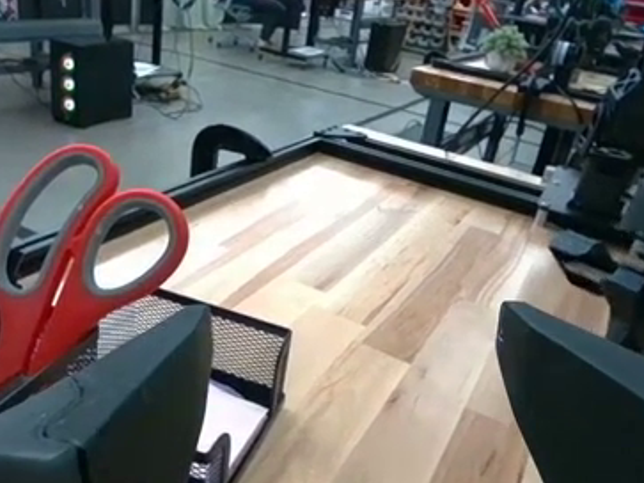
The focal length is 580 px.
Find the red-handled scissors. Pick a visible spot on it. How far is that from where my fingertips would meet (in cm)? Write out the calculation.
Where the fingertips would meet: pixel (365, 332), depth ≈ 11.0 cm
Red-handled scissors: pixel (50, 313), depth ≈ 22.5 cm
Ahead = object depth − fingertip depth = 22.5 − 11.0 = 11.5 cm
Right of the fingertips ≈ -11.3 cm
Down from the fingertips ≈ 1.3 cm
Straight-line distance = √(ahead² + right² + down²) = √(11.5² + (-11.3)² + 1.3²) = 16.2 cm
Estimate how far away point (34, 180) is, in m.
0.237
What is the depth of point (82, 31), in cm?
370.1
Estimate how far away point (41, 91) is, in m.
4.041
